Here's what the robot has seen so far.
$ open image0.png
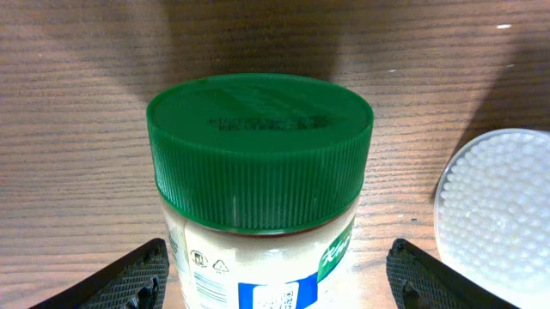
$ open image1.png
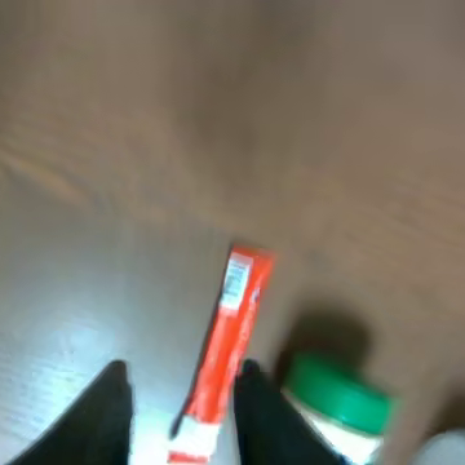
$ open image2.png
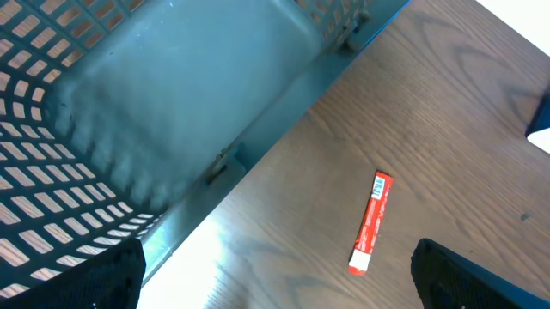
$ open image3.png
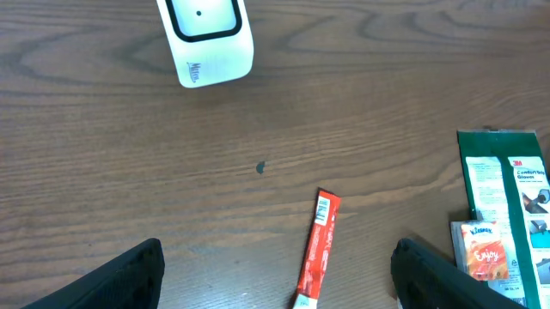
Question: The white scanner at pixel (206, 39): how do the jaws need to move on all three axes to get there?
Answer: The arm brings its fingertips to the white scanner at pixel (206, 39) by translating the gripper 7 cm left, 5 cm up and 24 cm forward.

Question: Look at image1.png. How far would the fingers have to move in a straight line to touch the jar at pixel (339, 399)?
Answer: The distance from the fingertips to the jar at pixel (339, 399) is 19 cm.

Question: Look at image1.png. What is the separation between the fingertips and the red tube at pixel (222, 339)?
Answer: Distance from the claw tips to the red tube at pixel (222, 339) is estimated at 21 cm.

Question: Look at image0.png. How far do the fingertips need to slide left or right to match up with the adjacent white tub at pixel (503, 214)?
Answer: The arm's lateral step to align the jaws with the adjacent white tub at pixel (503, 214) is 9 cm right.

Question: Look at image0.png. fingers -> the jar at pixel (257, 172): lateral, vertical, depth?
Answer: To bring the fingertips to the jar at pixel (257, 172), the gripper must move 0 cm left, 4 cm up and 2 cm back.

